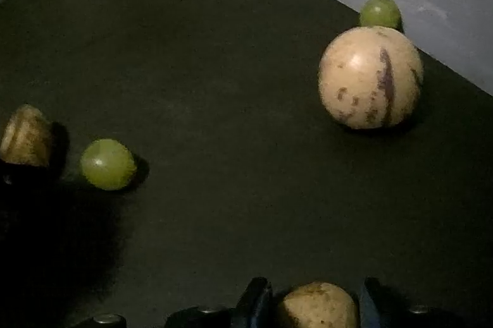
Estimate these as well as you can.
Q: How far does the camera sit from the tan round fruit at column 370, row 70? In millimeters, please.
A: 205 millimeters
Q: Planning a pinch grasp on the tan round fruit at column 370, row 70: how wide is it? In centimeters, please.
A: 4.8 centimeters
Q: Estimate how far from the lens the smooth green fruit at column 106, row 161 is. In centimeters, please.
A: 21.6 centimeters
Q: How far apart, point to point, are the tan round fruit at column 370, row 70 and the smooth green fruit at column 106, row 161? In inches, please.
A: 5.2 inches
